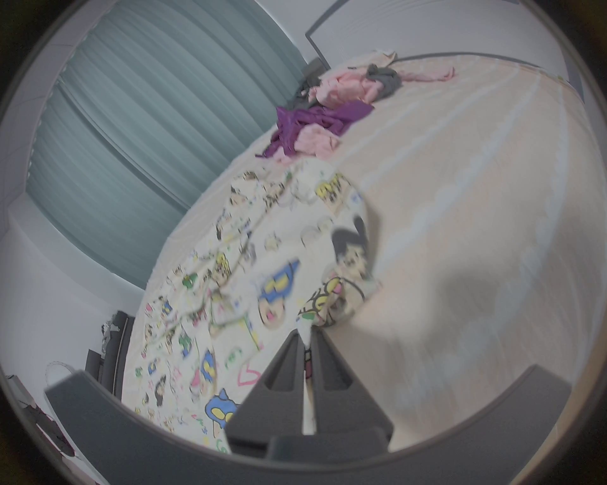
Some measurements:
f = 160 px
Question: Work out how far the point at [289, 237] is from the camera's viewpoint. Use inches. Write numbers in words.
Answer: Seven inches.

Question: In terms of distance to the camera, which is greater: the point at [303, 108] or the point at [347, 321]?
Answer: The point at [303, 108].

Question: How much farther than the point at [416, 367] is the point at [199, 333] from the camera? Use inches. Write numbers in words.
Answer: Five inches.

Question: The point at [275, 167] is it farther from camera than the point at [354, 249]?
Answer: Yes.

